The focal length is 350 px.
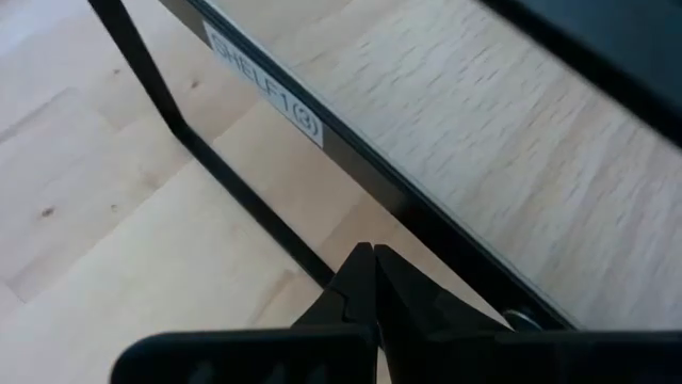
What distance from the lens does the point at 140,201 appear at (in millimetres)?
197

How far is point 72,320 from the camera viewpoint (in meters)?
0.17

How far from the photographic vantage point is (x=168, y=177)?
0.20 metres

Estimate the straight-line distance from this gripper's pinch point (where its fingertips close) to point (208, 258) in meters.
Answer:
0.12

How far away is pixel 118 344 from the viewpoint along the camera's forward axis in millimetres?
172

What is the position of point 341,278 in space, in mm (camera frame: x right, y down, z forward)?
(-1, 19, 79)

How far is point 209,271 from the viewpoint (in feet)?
0.62

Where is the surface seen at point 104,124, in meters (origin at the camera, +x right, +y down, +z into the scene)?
(-0.148, -0.044, 0.211)

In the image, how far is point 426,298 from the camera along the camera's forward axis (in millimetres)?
70

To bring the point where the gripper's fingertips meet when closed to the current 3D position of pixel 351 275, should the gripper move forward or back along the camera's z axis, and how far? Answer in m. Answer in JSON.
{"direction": "back", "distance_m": 0.028}

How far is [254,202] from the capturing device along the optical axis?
20.2cm

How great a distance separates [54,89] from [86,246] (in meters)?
0.11

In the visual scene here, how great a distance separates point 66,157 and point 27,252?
0.06 metres

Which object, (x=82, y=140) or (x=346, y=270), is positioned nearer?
(x=346, y=270)

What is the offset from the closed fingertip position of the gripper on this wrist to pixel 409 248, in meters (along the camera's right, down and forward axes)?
(0.029, 0.012, 0.093)

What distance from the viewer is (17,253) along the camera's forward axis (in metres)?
0.18

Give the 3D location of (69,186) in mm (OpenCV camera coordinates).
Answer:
(-158, -5, 196)

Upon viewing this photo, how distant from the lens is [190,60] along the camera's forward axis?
0.23 metres

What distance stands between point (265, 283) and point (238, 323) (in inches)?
0.97

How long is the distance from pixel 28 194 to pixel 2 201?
0.01m

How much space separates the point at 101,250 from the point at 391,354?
6.89 inches

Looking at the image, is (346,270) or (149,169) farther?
(149,169)

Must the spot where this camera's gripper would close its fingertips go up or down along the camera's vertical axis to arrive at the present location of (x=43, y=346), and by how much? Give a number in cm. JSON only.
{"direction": "down", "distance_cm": 5.5}
